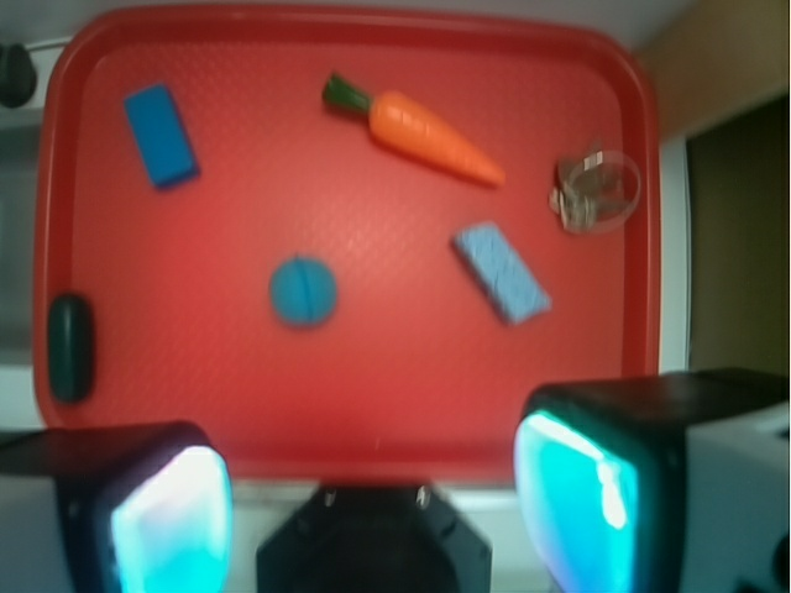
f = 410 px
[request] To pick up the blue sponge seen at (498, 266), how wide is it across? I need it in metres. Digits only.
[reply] 0.028
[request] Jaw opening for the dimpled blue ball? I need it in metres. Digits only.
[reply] 0.038
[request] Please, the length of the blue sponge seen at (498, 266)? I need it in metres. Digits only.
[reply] 0.068
